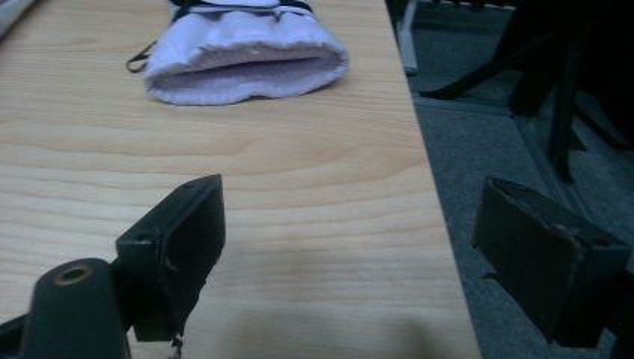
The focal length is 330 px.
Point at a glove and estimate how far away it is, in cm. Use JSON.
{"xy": [242, 48], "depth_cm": 17.5}
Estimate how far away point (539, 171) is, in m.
1.108
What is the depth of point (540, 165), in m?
1.130
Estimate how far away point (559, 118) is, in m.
1.095
